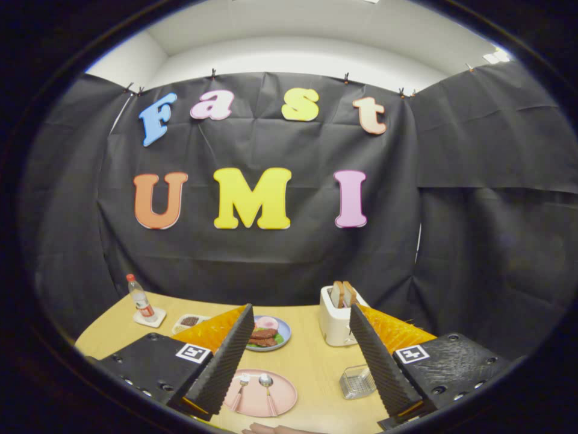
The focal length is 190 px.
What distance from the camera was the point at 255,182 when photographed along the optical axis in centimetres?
81.4

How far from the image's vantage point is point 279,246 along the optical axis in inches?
33.10

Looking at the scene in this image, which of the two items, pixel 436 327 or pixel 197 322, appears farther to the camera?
pixel 436 327

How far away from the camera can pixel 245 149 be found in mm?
795

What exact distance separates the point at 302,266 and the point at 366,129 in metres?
0.84

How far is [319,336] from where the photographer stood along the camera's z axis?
532mm

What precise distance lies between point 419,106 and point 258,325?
4.777 ft

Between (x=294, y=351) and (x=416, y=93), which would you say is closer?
(x=294, y=351)

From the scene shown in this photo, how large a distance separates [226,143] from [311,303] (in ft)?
3.15

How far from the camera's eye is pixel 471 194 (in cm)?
52.0

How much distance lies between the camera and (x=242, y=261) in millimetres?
827

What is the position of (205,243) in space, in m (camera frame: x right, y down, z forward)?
(-0.376, 0.134, 0.806)

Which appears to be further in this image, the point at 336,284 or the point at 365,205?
the point at 365,205

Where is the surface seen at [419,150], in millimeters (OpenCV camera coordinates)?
(692, -426, 817)

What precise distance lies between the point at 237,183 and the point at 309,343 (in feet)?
2.48

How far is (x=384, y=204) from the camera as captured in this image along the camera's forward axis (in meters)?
0.87

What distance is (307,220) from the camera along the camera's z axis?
0.85 m

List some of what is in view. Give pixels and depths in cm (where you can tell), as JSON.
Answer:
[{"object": "blue plate", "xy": [280, 337], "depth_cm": 51.5}, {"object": "small bottle", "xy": [141, 299]}, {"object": "small wire cutlery holder", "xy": [356, 383]}, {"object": "fork", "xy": [242, 383]}, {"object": "pink plate", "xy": [285, 395]}, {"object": "little dish", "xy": [188, 322], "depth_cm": 53.0}]
